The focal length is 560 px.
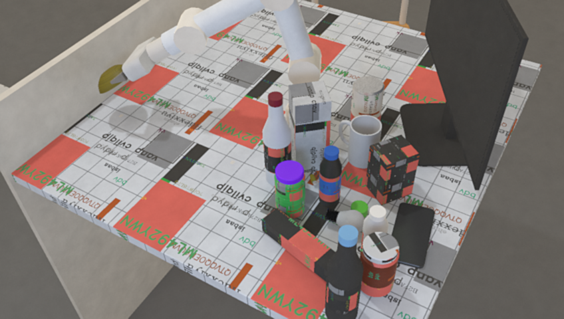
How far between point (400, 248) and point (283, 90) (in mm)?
577

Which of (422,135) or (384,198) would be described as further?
(422,135)

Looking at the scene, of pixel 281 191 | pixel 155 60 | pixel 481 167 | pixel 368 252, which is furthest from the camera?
pixel 155 60

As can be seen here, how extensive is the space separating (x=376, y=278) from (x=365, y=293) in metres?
0.060

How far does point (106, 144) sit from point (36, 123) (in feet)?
0.535

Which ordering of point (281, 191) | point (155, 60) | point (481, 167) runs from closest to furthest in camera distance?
point (481, 167), point (281, 191), point (155, 60)

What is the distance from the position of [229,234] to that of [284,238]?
0.125 metres

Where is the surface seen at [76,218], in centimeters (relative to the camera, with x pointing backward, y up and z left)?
(-155.5, -16.4, 56.9)

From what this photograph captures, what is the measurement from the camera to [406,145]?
1160 mm

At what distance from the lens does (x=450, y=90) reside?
1246mm

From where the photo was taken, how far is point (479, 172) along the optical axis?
1063mm

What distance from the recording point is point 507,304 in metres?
1.977

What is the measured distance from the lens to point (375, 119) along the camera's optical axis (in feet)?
4.116

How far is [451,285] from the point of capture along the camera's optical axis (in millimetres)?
2036

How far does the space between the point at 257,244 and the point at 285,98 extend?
478mm

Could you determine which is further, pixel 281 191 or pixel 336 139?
pixel 336 139

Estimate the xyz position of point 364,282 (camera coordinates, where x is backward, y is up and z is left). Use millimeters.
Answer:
(-1026, -225, -150)

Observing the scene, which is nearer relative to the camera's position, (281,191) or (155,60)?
(281,191)

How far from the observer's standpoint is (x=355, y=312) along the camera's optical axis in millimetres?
994

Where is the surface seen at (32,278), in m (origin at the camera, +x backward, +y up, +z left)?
(-2.103, -0.446, 0.931)

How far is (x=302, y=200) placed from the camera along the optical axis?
1.156 metres

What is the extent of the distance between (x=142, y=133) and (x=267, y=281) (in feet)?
1.751

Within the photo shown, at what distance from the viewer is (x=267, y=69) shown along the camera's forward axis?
156.8 cm
